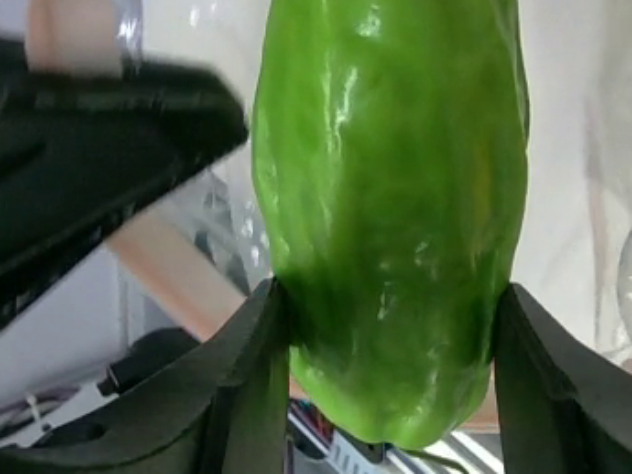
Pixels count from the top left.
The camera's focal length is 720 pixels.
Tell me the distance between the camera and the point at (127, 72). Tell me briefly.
Roughly 5 inches from the viewpoint.
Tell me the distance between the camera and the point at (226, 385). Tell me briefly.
Roughly 4 inches from the viewpoint.
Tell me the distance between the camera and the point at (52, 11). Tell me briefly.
Roughly 5 inches from the viewpoint.
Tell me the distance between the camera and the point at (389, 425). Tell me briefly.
Roughly 6 inches from the viewpoint.
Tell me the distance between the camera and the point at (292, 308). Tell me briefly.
Roughly 5 inches from the viewpoint.
